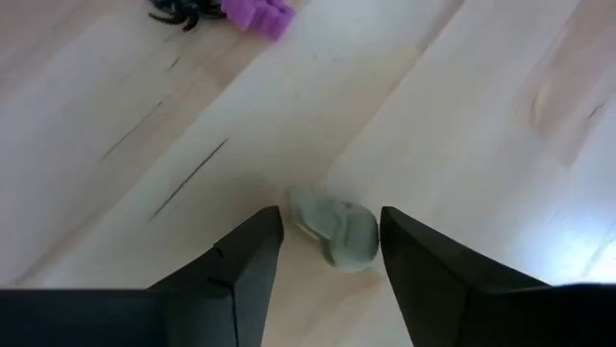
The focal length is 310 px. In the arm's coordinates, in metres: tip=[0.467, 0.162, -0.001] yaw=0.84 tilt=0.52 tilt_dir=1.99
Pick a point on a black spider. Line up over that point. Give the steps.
Black spider: pixel (183, 14)
Spot straight below the gripper: (334, 224)
Error right in the image ≈ -0.052 m
Error up in the image ≈ 0.066 m
Image right, in the arm's axes = (cos(yaw), sin(yaw)) = (cos(0.84), sin(0.84)) = (0.667, 0.745)
Image up, in the arm's axes = (-sin(yaw), cos(yaw)) = (-0.745, 0.667)
Move = error right * image right + error up * image up = -0.052 * (0.667, 0.745) + 0.066 * (-0.745, 0.667) = (-0.084, 0.005) m
Target = tip + move = (0.467, 0.162) + (-0.084, 0.005) = (0.383, 0.167) m
Distance to move = sqrt((-0.084)^2 + 0.005^2) = 0.084 m
Lined up before the move (within 0.02 m)? 0.084 >= 0.02, so no
